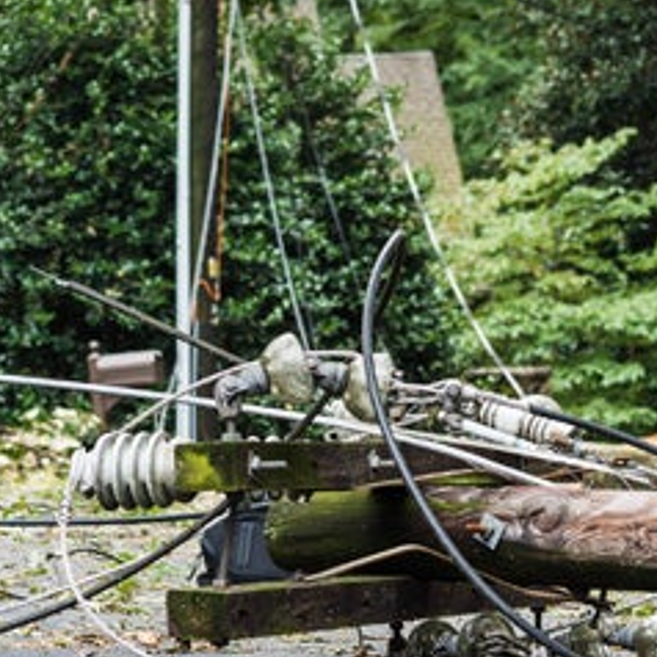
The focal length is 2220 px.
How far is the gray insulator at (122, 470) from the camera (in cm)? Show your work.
Opposite edges: (69, 471), (177, 471)
True size ~ 31.6 cm
Apparent size = 177 - 69 = 108 px
Depth = focal length * true size / apparent size = 2220 * 31.6 / 108 = 649.6 cm
